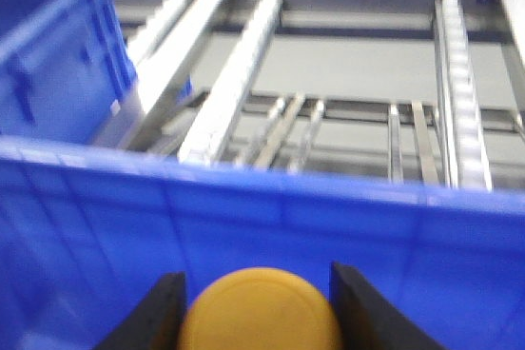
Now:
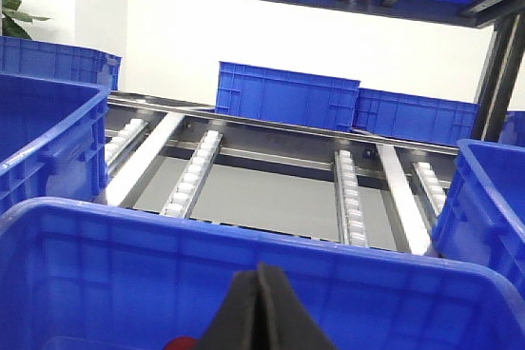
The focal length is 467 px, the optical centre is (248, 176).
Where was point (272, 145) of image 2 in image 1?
[349, 2]
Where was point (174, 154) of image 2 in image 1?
[226, 29]
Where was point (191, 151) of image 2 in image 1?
[244, 23]
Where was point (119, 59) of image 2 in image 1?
out of view
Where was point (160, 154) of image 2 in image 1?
[204, 35]
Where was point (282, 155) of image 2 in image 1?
[364, 14]
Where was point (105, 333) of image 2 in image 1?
[114, 294]
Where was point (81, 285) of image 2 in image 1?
[65, 245]
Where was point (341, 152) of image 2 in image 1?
[445, 1]
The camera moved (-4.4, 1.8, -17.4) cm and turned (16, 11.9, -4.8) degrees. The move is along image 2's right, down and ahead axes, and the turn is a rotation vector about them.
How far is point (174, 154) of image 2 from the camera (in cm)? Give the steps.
Same point in image 1: (226, 29)
Lens distortion: small
Without the rotation = (226, 29) rotated by (-16, -11.9, 4.8) degrees = (136, 157)
Disparity in x = 136 - 174 = -38 px
Pixels from centre = 136 - 248 = -112 px
Depth = (focal length * move right - pixels from centre * move ahead) / disparity = (467 * (-4.4) - (-112) * (-17.4)) / (-38) = (-2054.8 - 1948.8) / (-38) = -4003.6 / (-38) = 105.4 cm
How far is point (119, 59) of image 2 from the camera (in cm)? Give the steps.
Same point in image 1: out of view, so can't triangulate
Estimated depth ~ 204.0 cm
